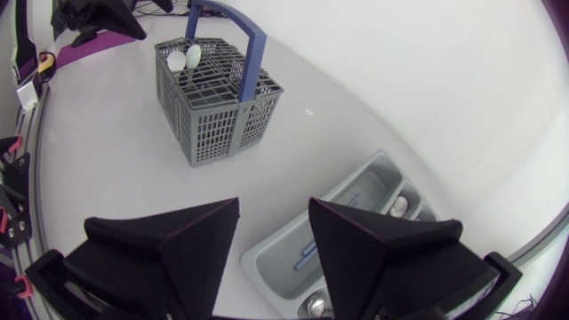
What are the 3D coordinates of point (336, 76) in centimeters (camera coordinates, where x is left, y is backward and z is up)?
(-22.5, -70.0, 27.3)

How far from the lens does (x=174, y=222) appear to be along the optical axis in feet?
0.20

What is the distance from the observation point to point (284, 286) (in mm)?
220

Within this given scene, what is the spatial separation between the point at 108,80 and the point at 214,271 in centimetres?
53.1

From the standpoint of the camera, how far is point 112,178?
233mm

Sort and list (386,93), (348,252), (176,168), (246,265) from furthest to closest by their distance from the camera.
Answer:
1. (386,93)
2. (176,168)
3. (246,265)
4. (348,252)

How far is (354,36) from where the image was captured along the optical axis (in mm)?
582

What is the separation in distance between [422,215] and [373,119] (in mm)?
365

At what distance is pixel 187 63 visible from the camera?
0.26 meters

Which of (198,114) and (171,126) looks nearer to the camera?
(198,114)

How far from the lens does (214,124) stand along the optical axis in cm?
25.3

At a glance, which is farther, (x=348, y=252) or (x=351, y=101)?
(x=351, y=101)

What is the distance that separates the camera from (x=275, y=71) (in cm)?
59.7

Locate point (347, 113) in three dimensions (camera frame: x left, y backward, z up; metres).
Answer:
(-0.209, -0.568, 0.108)

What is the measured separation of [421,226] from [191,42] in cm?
40.7

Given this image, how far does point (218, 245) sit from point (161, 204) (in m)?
0.20

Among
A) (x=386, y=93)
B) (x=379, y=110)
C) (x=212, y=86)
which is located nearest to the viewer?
(x=212, y=86)

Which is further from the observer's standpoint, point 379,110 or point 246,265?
point 379,110

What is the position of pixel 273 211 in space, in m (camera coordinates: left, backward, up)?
(0.005, -0.295, -0.092)

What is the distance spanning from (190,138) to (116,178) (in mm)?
145

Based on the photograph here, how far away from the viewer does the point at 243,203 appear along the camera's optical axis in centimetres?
28.9

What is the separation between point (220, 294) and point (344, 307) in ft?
0.62

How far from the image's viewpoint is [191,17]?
0.932 ft
